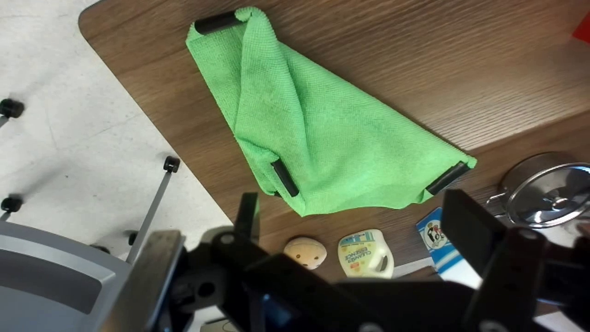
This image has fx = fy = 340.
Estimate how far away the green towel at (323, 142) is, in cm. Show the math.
Real size ≈ 30.1 cm
Edge pixels: (190, 51), (410, 203)
Apparent size = √((410 - 190)² + (203 - 51)²) = 267 px
Depth = focal length × real size / apparent size = 340 × 30.1 / 267 = 38.3 cm
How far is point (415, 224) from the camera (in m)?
0.455
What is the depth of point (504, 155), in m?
0.387
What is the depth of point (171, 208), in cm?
149.7
